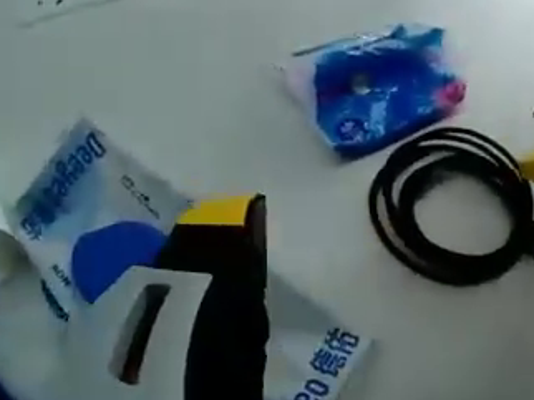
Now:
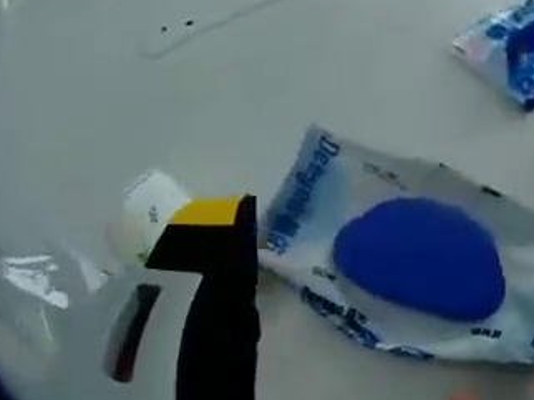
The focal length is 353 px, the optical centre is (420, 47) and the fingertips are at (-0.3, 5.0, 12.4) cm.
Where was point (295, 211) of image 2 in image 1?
[52, 201]
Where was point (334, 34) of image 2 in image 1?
[170, 34]
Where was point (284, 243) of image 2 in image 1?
[39, 230]
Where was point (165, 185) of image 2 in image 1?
out of view
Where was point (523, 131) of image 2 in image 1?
[333, 186]
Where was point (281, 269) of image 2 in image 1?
[33, 255]
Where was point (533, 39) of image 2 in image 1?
[379, 71]
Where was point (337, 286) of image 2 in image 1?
[69, 292]
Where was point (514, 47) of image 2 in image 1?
[345, 76]
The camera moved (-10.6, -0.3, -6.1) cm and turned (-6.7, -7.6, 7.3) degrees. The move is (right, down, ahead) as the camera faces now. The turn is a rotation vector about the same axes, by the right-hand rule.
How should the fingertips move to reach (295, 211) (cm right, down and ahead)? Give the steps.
Match in image 1: (52, 201)
Lens distortion: too large to triangulate
Depth ≈ 19.8 cm
Right of the camera ≈ -8.0 cm
Down from the camera ≈ 10.5 cm
From the fingertips = (right, down, depth) - fingertips = (-8.0, 10.5, 19.8) - (-0.3, 5.0, 12.4) = (-7.7, 5.5, 7.4) cm
Between the fingers? no
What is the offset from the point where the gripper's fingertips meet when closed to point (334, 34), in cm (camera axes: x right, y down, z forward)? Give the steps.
Match in image 1: (170, 34)
Lens distortion: too large to triangulate
Depth ≈ 34.3 cm
Right of the camera ≈ -8.6 cm
Down from the camera ≈ -1.3 cm
From the fingertips = (right, down, depth) - fingertips = (-8.6, -1.3, 34.3) - (-0.3, 5.0, 12.4) = (-8.3, -6.3, 21.9) cm
Between the fingers? no
